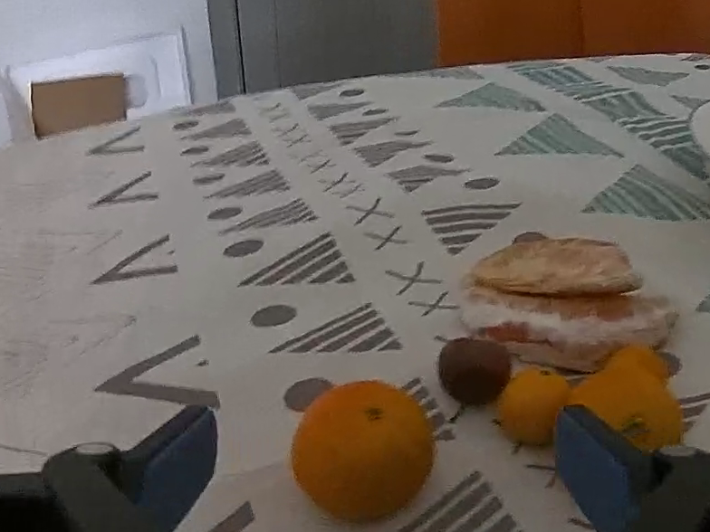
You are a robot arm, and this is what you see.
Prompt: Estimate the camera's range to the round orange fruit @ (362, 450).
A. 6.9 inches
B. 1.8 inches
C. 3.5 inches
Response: A

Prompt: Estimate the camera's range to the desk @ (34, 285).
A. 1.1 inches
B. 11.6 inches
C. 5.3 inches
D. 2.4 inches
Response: B

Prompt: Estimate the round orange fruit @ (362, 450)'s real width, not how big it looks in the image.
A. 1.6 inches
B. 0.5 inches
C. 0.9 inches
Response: A

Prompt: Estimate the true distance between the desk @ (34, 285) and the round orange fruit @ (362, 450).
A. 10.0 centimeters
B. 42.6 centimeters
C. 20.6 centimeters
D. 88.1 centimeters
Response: C

